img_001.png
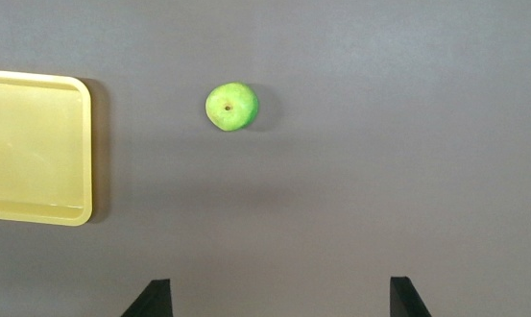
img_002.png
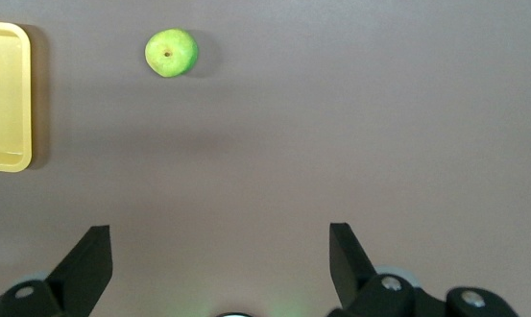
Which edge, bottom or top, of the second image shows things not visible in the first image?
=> bottom
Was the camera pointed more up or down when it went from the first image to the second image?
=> down
